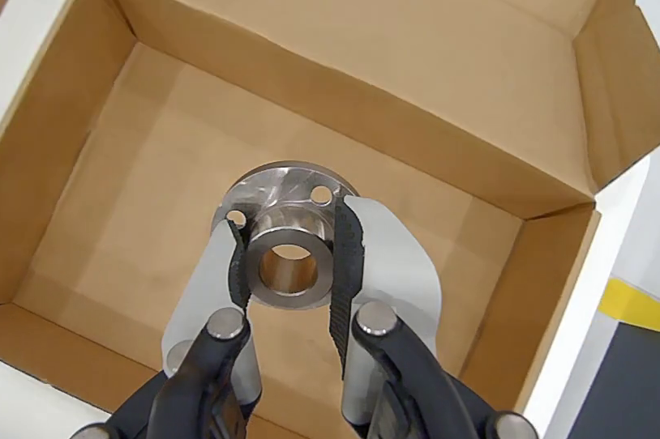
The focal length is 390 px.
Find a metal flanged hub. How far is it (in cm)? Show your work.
Position in the image: (282, 204)
Endpoints: (260, 300), (296, 161)
Apparent size = sqrt((296 - 260)^2 + (300 - 161)^2) = 144 px
Actual size ≈ 5.1 cm
Distance from the camera = focal length * actual size / apparent size = 390 * 5.1 / 144 = 13.8 cm
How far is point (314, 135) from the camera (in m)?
0.276
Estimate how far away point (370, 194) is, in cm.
27.6
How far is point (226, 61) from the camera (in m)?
0.249
